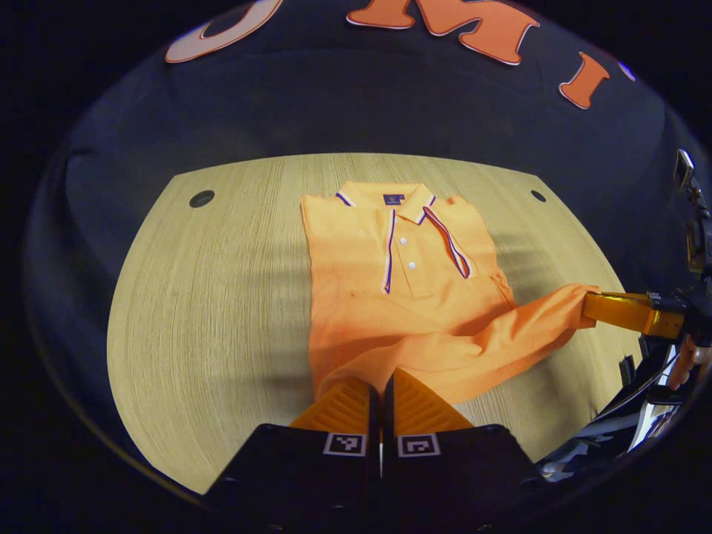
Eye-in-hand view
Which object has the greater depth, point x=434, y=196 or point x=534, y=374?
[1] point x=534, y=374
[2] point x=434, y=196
2
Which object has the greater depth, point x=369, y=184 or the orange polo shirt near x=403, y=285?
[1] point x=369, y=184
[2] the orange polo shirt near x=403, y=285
1
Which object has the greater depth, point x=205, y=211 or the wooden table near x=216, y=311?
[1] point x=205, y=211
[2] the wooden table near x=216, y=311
1
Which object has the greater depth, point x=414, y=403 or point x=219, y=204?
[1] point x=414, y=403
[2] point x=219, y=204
2
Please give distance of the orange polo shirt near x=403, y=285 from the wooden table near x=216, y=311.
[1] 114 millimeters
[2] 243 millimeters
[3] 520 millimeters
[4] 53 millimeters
2
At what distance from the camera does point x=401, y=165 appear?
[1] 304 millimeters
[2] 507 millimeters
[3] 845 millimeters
2
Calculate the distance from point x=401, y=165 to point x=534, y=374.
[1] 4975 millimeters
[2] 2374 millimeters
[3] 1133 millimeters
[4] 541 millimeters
4
